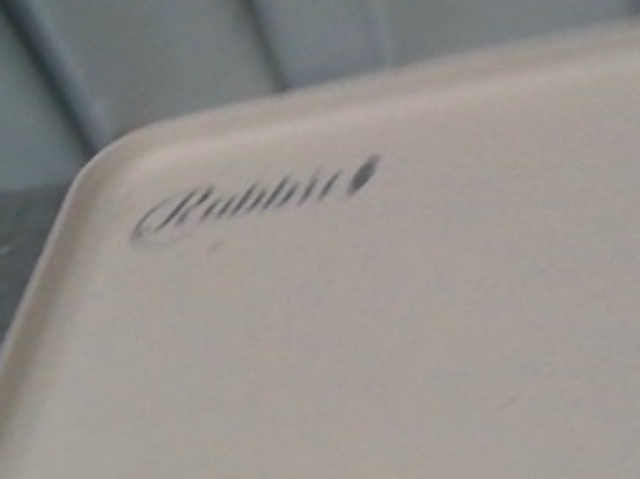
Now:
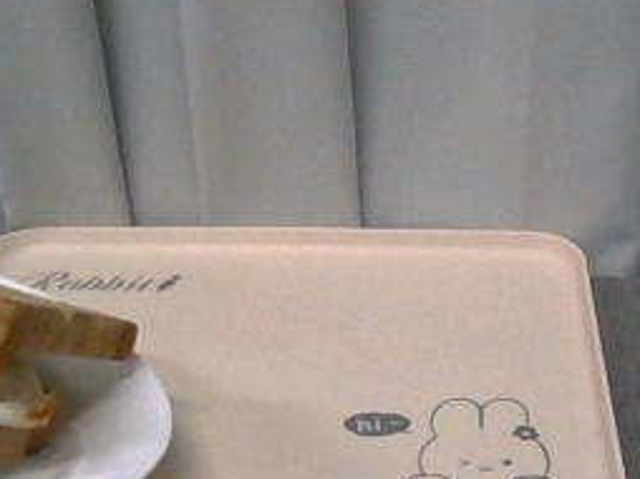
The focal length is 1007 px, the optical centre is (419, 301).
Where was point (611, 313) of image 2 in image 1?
out of view
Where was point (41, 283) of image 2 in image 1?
[177, 213]
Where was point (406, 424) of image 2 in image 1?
out of view
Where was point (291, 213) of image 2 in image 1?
[527, 19]
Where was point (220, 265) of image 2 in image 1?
[433, 128]
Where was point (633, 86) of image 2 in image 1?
out of view
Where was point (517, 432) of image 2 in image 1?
out of view
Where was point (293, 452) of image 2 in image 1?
out of view
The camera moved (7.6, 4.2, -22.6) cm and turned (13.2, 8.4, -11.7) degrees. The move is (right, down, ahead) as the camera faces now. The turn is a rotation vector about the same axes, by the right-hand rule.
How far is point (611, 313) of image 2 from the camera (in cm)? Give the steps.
Same point in image 1: out of view, so can't triangulate
Depth by eye ≈ 58.2 cm
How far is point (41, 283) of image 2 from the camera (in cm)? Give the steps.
Same point in image 1: (177, 213)
Lens distortion: small
Corrected for the turn = (177, 213) rotated by (-13.2, -8.4, 11.7) degrees = (14, 381)
Parallax in y = 381 - 283 = 98 px
Pixels from centre = 381 - 301 = 80 px
Depth = (focal length × move down - pixels from centre × move ahead) / parallax = (1007 × 4.2 - 80 × (-22.6)) / 98 = (4229.4 - (-1808)) / 98 = 6037.4 / 98 = 61.6 cm
